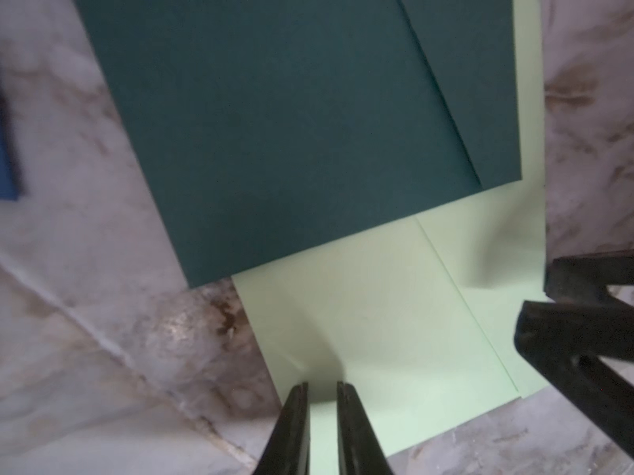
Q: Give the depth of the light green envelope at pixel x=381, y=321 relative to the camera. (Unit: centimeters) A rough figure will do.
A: 9 centimeters
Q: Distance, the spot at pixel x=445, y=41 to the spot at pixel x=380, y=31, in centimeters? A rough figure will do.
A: 2 centimeters
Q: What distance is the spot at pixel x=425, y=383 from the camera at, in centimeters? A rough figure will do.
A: 10 centimeters
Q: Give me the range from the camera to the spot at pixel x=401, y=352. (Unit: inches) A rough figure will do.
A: 4 inches
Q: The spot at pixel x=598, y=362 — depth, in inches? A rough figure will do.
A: 2 inches
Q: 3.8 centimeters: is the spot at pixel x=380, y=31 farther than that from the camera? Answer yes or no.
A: yes
